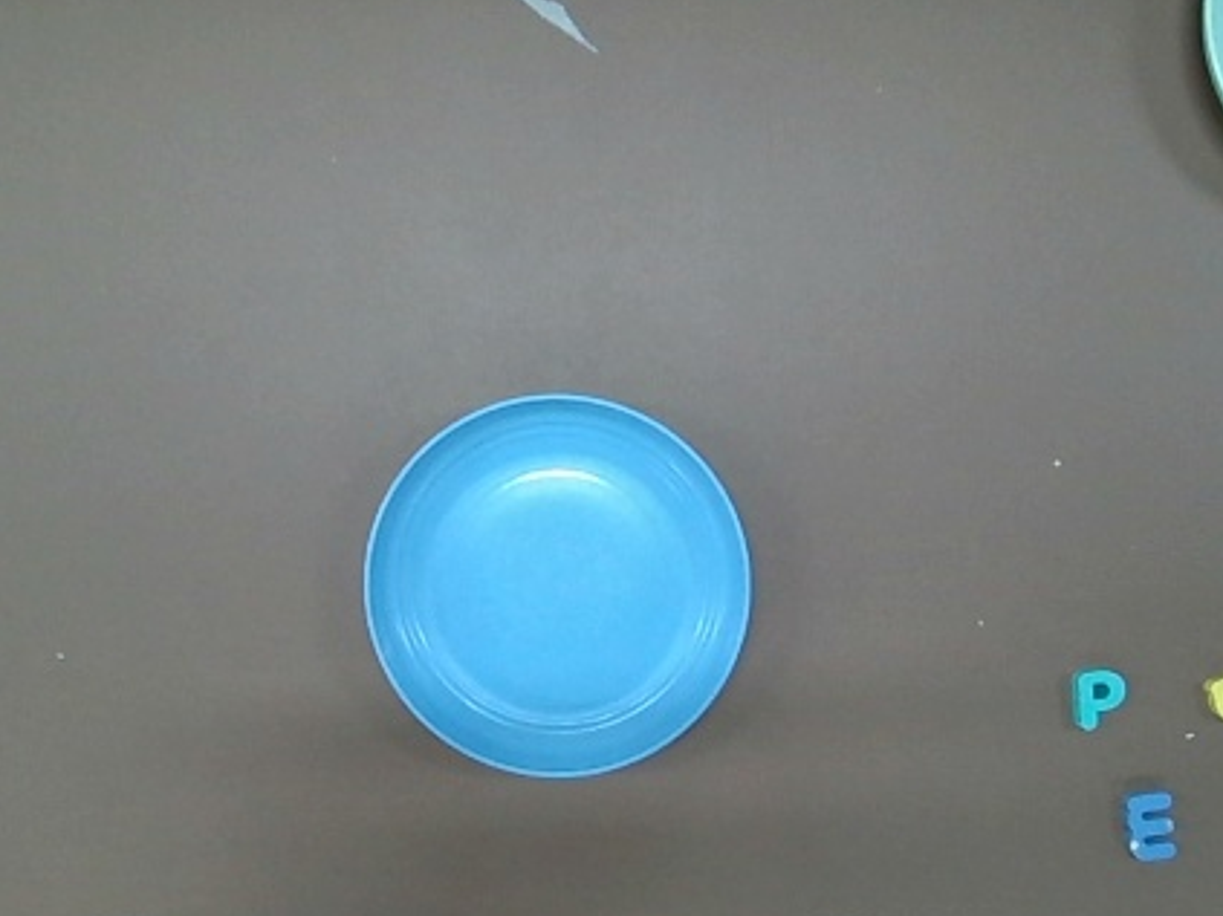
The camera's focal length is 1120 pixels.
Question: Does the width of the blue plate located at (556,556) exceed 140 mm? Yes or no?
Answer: yes

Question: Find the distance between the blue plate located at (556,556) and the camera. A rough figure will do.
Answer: 589 mm

